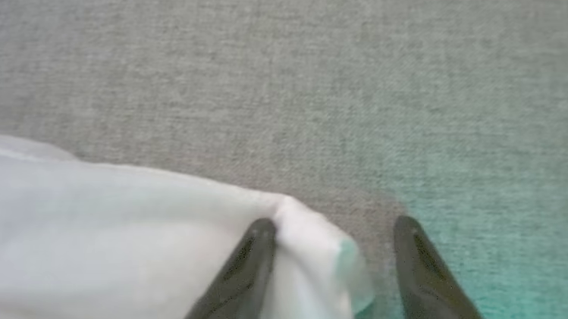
Depth to the spot at (288, 37), please. Report lengths in m. Tell me briefly.
Looks like 0.121 metres.
Distance of the spot at (182, 38) from the lens, in m? Tell me briefly.
Estimated at 0.128 metres.
Let me know the depth of the spot at (182, 79). Report lengths in m. Tell me briefly.
Roughly 0.121 metres from the viewpoint.
Depth reading at the spot at (320, 136), in m? Tell me briefly.
Roughly 0.107 metres from the viewpoint.
What's the depth to the spot at (203, 169), in m? Tell me briefly.
0.110 metres, roughly.
From this vantage point, how far off is the spot at (277, 264), in m? Tell me briefly.
0.098 metres, roughly.
